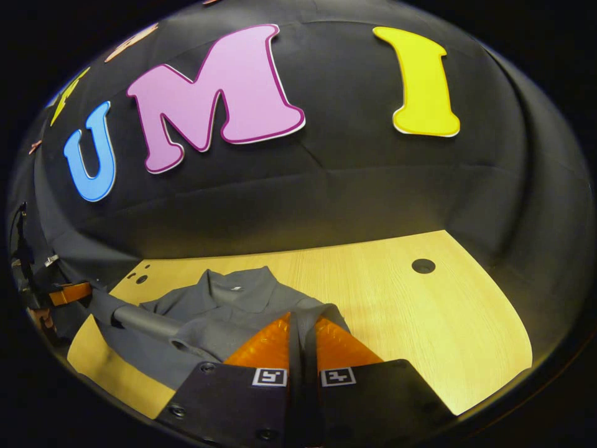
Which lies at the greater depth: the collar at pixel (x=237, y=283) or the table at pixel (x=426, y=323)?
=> the collar
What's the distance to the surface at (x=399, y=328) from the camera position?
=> ~9.4 in
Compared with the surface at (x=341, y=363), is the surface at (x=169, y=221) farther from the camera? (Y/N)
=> Y
